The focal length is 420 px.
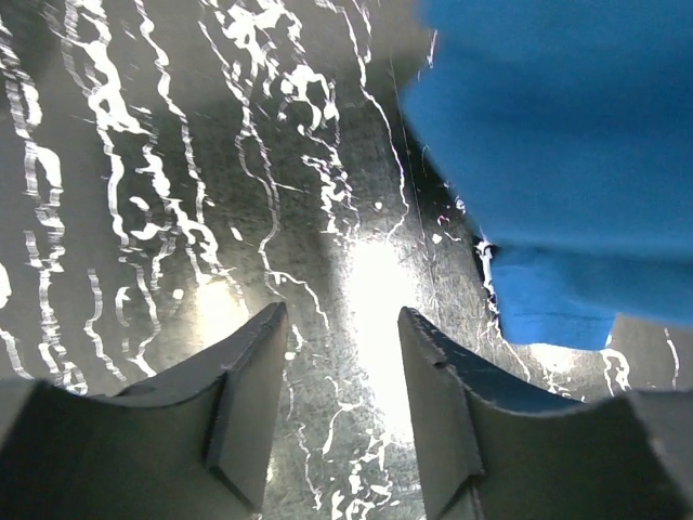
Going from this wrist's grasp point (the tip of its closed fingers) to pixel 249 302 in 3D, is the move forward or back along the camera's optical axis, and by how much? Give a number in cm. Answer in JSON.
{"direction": "forward", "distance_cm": 15.3}

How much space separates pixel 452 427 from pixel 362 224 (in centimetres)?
23.3

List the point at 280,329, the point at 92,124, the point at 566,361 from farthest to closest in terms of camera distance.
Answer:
1. the point at 566,361
2. the point at 92,124
3. the point at 280,329

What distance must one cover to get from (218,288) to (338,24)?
0.203 metres

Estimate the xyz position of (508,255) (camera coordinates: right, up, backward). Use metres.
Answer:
(0.106, 0.006, -0.280)

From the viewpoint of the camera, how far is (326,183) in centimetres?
29.9

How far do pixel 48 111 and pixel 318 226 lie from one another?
0.198 metres

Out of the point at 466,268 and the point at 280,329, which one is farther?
the point at 466,268

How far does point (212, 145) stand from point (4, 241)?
156 millimetres

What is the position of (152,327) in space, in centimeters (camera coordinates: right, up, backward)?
(-13.9, -4.5, -29.8)

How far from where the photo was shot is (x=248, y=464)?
0.319 ft

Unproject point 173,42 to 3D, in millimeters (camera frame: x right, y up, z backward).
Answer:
(-118, 150, -284)

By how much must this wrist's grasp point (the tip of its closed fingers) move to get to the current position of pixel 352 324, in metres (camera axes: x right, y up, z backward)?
(0.005, -0.025, -0.159)

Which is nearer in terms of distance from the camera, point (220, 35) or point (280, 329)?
point (280, 329)

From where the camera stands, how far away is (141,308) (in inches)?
11.68

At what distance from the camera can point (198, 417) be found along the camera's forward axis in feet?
0.212

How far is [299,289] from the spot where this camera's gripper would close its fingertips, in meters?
0.158

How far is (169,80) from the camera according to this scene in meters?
0.286

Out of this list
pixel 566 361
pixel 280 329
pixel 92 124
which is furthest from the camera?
pixel 566 361

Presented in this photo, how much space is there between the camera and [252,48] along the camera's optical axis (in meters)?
0.288

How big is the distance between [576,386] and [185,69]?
1.213ft

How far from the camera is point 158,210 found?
0.958 feet

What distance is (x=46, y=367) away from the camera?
0.967 ft

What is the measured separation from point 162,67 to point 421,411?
0.935 ft

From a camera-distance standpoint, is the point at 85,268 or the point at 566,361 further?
the point at 566,361

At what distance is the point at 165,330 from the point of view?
299 millimetres

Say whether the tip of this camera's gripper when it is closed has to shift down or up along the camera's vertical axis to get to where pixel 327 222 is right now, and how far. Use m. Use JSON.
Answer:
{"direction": "up", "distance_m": 0.049}
